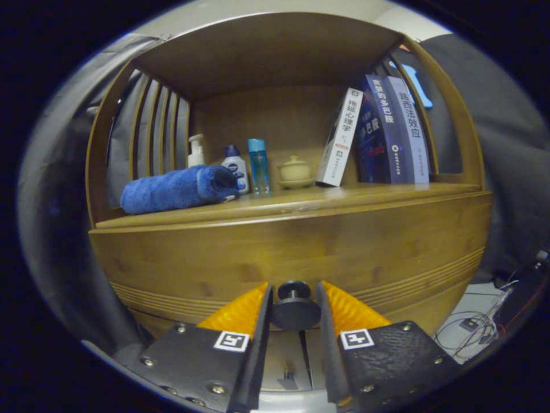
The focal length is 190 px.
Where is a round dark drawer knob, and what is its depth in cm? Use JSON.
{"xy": [294, 307], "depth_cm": 10.7}
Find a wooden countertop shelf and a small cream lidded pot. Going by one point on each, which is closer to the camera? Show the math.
Wooden countertop shelf: pixel (326, 198), depth ~ 16.2 cm
Small cream lidded pot: pixel (294, 171), depth ~ 38.4 cm
Depths: 16.2 < 38.4
Closer: wooden countertop shelf
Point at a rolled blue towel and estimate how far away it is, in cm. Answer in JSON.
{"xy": [177, 188], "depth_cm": 19.8}
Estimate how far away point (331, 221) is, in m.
0.140
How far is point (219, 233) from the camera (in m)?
0.137
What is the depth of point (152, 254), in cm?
13.7
